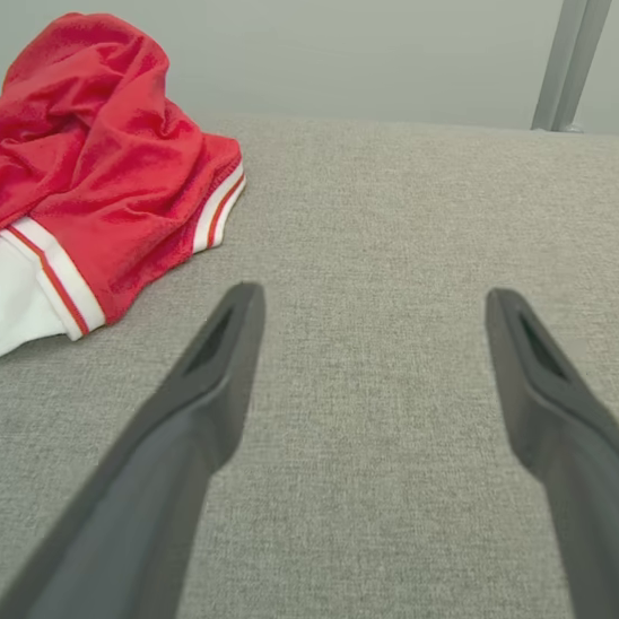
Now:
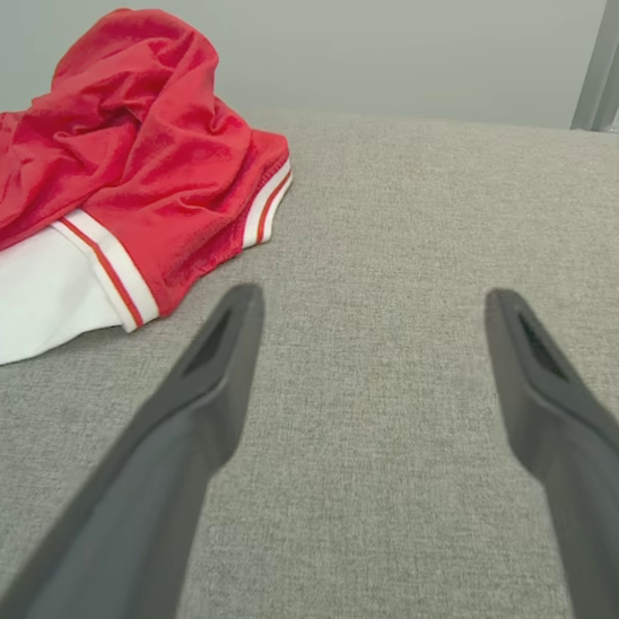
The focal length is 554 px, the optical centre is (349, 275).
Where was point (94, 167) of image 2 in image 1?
[41, 174]
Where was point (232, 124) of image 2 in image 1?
[183, 129]
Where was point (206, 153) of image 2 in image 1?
[155, 158]
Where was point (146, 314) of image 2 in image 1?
[91, 322]
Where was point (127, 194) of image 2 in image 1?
[74, 201]
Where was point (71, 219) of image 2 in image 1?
[18, 227]
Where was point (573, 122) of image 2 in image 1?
[533, 123]
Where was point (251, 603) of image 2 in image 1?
[194, 607]
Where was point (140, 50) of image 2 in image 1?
[89, 55]
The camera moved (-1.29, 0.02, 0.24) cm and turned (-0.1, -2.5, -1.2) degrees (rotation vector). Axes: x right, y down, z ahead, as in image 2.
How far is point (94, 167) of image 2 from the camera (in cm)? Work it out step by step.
Match in image 1: (41, 174)
Lens distortion: small
Without the rotation = (41, 174) rotated by (0.1, 2.5, 1.2) degrees = (74, 169)
Parallax in x = 74 − 94 = -20 px
Pixels from centre = 74 − 349 = -275 px
Depth = (focal length × move right − pixels from centre × move ahead) / parallax = (554 × (-1.29) − (-275) × 0.24) / (-20) = (-714.66 − (-66)) / (-20) = -648.66 / (-20) = 32.4 cm
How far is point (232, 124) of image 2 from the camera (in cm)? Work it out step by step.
Match in image 1: (183, 129)
Lens distortion: small
Without the rotation = (183, 129) rotated by (0.1, 2.5, 1.2) degrees = (212, 127)
Parallax in x = 212 − 232 = -20 px
Pixels from centre = 212 − 349 = -137 px
Depth = (focal length × move right − pixels from centre × move ahead) / parallax = (554 × (-1.29) − (-137) × 0.24) / (-20) = (-714.66 − (-32.88)) / (-20) = -681.78 / (-20) = 34.1 cm
